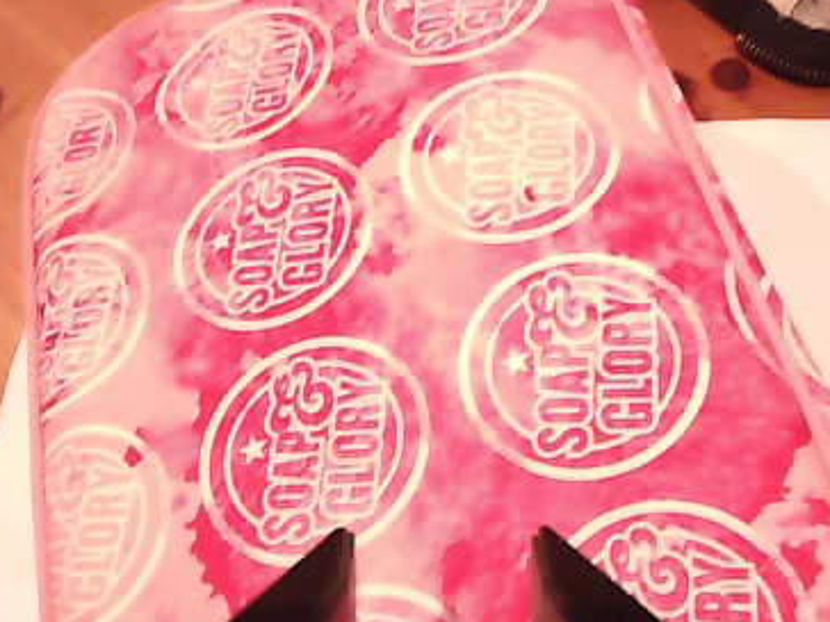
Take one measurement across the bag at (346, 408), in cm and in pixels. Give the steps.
Physical size ~ 18.0 cm
Edges: (38, 529), (753, 250)
Apparent size = sqrt((753 - 38)**2 + (529 - 250)**2) = 768 px
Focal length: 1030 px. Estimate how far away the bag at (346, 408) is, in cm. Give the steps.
Depth = focal length * physical size / apparent size = 1030 * 18.0 / 768 = 24.1 cm
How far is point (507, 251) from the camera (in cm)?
24.9
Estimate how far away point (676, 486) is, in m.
0.215
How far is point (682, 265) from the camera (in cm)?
23.7
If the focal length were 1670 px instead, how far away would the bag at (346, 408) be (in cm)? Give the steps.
Depth = focal length * physical size / apparent size = 1670 * 18.0 / 768 = 39.1 cm
